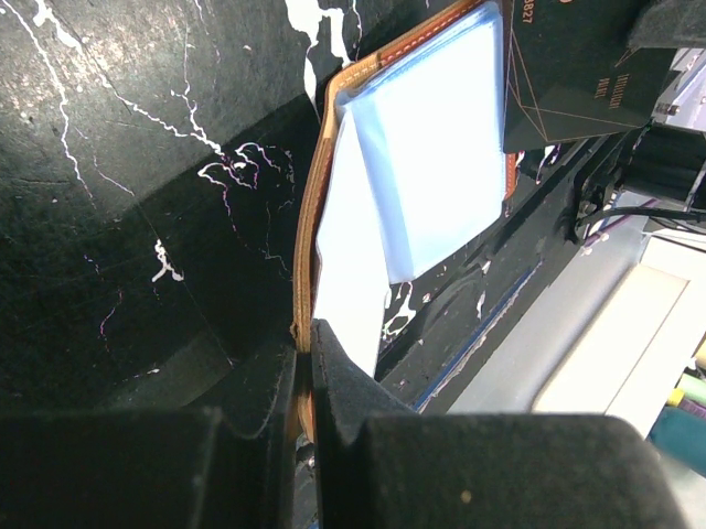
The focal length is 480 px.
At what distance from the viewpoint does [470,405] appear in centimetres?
43.8

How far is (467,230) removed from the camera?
0.215 meters

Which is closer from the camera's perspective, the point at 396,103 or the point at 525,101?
the point at 396,103

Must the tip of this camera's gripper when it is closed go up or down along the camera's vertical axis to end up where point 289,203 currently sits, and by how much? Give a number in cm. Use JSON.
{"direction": "up", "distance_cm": 3.9}

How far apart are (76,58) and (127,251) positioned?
4.7 centimetres

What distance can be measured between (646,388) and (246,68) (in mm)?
714

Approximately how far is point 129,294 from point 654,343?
0.763 meters

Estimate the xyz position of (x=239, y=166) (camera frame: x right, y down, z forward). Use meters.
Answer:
(-0.033, -0.028, 0.136)

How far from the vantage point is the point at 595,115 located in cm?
18.3

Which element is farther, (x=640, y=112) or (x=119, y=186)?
(x=640, y=112)

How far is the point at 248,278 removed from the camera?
157 millimetres

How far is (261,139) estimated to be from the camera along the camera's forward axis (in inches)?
5.42

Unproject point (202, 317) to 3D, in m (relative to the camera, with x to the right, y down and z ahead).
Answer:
(-0.048, 0.017, 0.148)

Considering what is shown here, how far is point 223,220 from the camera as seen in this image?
0.139 metres

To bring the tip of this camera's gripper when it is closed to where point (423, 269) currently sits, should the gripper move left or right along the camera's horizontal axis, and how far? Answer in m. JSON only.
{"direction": "right", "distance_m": 0.045}

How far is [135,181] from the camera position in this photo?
113 mm

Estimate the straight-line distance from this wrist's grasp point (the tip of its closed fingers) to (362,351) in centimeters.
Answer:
4.7

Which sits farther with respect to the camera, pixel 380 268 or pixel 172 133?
pixel 380 268

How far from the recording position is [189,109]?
11.7cm

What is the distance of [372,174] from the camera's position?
0.547ft

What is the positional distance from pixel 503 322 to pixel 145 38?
359mm

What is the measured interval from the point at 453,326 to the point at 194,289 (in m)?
0.225

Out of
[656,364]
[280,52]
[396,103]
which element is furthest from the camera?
[656,364]

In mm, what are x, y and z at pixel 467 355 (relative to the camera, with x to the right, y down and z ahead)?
(85, 68, 366)

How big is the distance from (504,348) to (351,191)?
0.335 meters

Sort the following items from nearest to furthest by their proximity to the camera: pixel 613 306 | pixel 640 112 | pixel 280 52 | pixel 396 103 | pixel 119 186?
pixel 119 186
pixel 280 52
pixel 396 103
pixel 640 112
pixel 613 306

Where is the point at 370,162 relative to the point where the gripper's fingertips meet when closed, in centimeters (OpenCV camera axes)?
(2.1, -5.4, 1.4)
